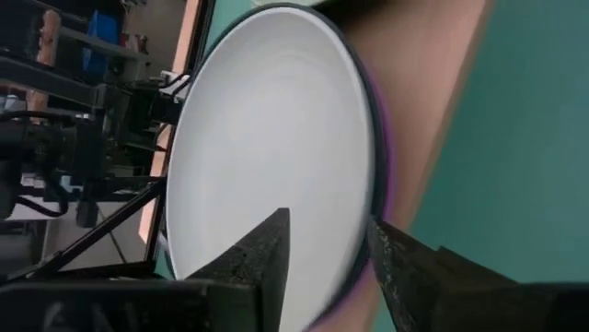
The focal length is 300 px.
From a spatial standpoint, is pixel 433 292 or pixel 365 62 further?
pixel 365 62

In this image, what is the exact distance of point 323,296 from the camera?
140mm

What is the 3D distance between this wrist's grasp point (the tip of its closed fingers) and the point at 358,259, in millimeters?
34

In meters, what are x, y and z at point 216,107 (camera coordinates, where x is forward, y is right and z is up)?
(0.221, -0.058, 0.045)

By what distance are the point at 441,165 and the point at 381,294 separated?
0.130m

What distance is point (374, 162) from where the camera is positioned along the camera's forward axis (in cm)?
12.2

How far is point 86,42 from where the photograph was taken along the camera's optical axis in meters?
2.064

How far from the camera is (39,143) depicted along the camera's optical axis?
1.105 feet

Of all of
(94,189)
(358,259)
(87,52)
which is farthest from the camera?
(87,52)

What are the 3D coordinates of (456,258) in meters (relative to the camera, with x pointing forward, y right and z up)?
(0.068, 0.037, -0.021)

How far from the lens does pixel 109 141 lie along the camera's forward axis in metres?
0.382

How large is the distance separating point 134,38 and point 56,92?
10.635 feet

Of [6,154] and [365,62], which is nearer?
[365,62]

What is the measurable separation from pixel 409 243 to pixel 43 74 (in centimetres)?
63.0

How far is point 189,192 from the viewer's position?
0.232m

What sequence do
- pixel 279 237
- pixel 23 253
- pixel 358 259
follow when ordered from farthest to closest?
pixel 23 253 > pixel 358 259 > pixel 279 237

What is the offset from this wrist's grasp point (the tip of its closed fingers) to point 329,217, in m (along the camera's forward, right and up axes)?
(0.049, 0.008, -0.008)

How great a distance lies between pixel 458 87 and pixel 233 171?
0.518ft

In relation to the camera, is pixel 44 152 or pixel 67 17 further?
pixel 67 17

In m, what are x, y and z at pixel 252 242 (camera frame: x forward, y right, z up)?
(0.077, -0.011, -0.019)

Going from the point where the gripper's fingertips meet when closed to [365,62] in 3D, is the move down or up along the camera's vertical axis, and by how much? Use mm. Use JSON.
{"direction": "up", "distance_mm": 78}

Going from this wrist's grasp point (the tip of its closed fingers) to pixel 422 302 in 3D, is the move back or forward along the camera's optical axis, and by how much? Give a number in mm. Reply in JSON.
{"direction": "back", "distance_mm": 42}

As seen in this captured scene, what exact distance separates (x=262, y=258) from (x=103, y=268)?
0.667m

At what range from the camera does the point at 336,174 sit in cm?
15.9

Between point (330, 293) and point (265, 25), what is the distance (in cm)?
14.4

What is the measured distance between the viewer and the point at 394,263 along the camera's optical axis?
81 millimetres

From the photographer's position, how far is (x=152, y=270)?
0.654m
